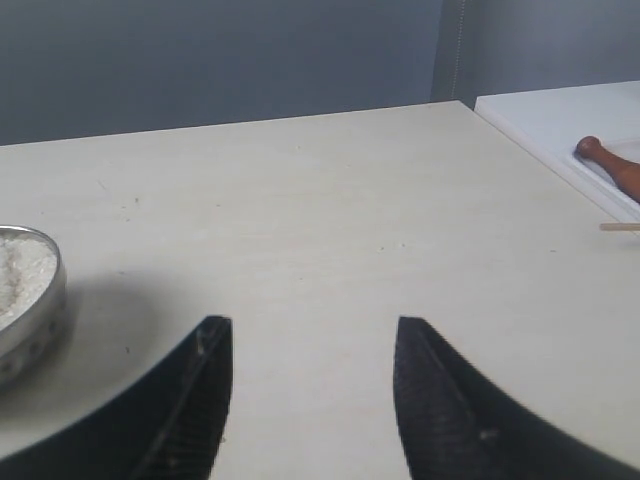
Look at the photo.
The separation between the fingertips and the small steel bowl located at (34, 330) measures 0.24 m.
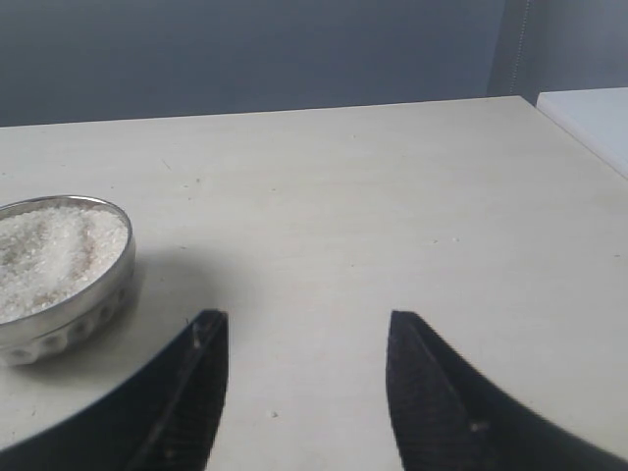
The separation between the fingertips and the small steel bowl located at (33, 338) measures 0.23 m.
